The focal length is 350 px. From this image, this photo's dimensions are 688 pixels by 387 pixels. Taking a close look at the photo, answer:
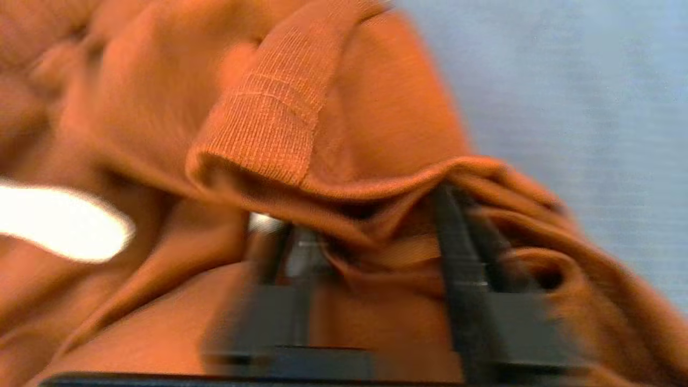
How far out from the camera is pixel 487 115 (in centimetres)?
14.9

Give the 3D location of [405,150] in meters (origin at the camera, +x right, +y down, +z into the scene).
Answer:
(0.023, -0.017, 0.133)

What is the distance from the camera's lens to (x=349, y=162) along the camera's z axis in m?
0.131

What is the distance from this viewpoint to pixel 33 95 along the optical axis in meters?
0.162

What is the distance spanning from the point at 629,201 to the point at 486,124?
0.209 feet

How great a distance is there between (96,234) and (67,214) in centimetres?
1.4

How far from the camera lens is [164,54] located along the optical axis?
145mm

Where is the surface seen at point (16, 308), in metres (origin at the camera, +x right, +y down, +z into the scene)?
(-0.131, 0.045, 0.134)

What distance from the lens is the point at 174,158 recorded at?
141mm

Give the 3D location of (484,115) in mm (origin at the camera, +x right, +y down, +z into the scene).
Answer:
(60, -34, 150)

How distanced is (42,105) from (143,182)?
0.067 m

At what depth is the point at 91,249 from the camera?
5.48 inches

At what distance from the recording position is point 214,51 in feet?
0.480

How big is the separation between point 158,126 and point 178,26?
43mm

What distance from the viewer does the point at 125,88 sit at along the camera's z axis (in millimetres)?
142

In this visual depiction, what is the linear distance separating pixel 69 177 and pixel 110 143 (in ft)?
0.084

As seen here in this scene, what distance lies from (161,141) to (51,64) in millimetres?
80

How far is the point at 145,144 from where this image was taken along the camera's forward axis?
143 mm
